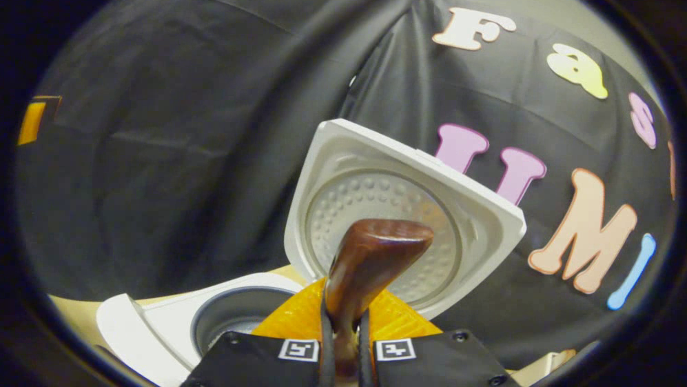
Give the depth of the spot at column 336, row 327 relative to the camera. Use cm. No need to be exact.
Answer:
9
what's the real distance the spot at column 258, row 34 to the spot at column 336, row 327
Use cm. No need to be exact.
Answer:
51
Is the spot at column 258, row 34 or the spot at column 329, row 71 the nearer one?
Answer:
spot at column 258, row 34
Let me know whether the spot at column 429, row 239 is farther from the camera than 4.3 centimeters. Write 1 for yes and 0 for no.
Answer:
1
